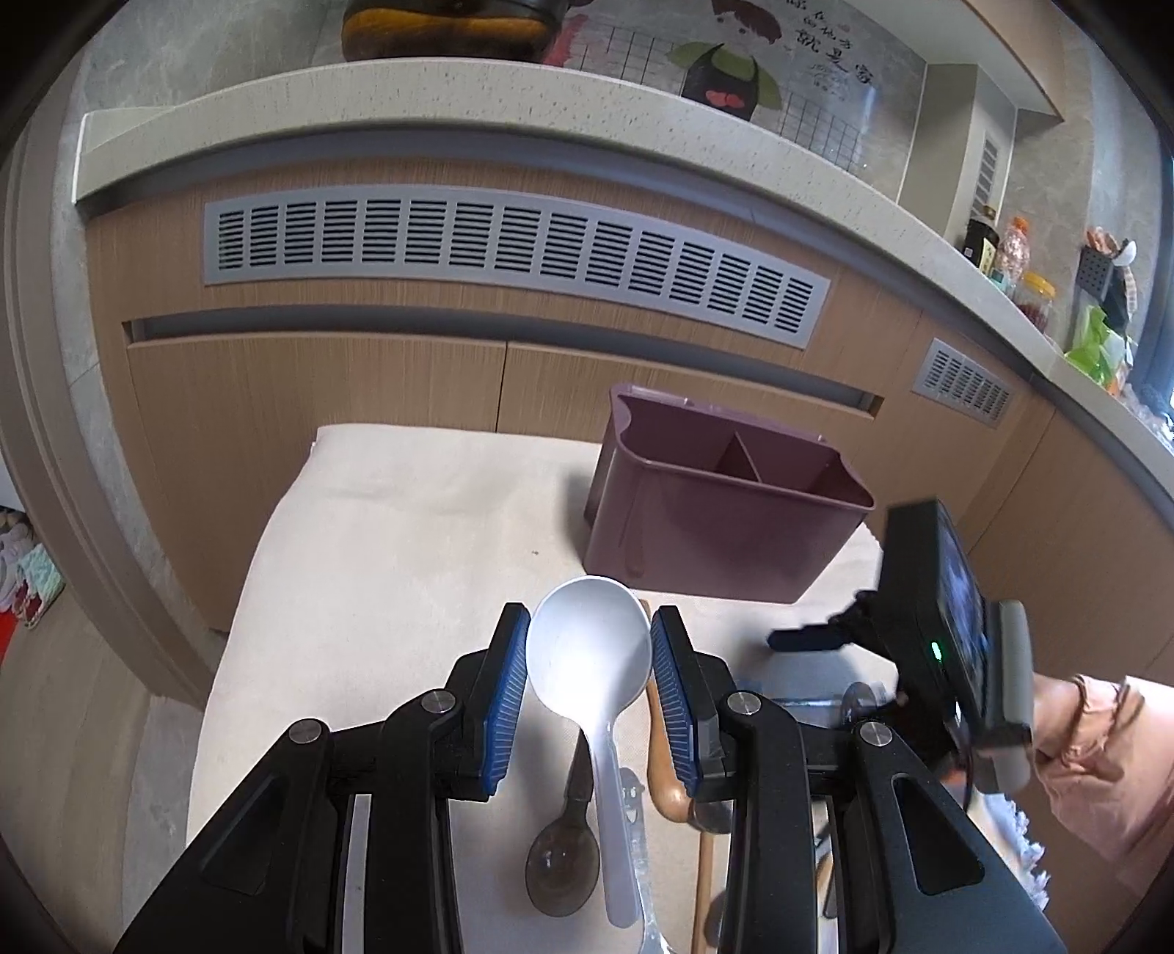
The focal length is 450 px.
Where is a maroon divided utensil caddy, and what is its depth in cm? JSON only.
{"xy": [703, 498], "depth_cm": 25.0}
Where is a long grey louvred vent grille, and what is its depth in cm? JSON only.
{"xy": [486, 236], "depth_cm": 30.6}
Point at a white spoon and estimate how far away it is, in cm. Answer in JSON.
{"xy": [588, 647], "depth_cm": 13.3}
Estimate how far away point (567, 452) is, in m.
0.416
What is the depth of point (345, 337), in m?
0.337
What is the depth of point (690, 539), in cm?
27.1
